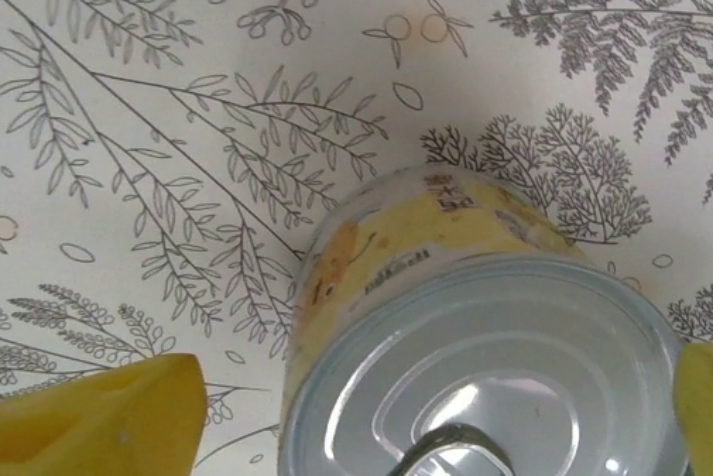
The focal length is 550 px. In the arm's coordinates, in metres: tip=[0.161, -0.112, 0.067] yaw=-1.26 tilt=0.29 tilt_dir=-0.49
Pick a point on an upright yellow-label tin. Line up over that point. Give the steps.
Upright yellow-label tin: at (452, 301)
Spot straight below the gripper: (438, 375)
Gap right in the image ≈ 0.002 m
Gap up in the image ≈ 0.015 m
Image right, in the arm's axes = (cos(yaw), sin(yaw)) = (cos(-1.26), sin(-1.26)) = (0.306, -0.952)
Image up, in the arm's axes = (-sin(yaw), cos(yaw)) = (0.952, 0.306)
Move = gap right * image right + gap up * image up = 0.002 * (0.306, -0.952) + 0.015 * (0.952, 0.306) = (0.015, 0.003) m
Goal = tip + move = (0.161, -0.112) + (0.015, 0.003) = (0.176, -0.109) m
Distance to move = sqrt(0.015^2 + 0.003^2) = 0.015 m
Lined up before the move (within 0.02 m)? 0.015 < 0.02, so yes
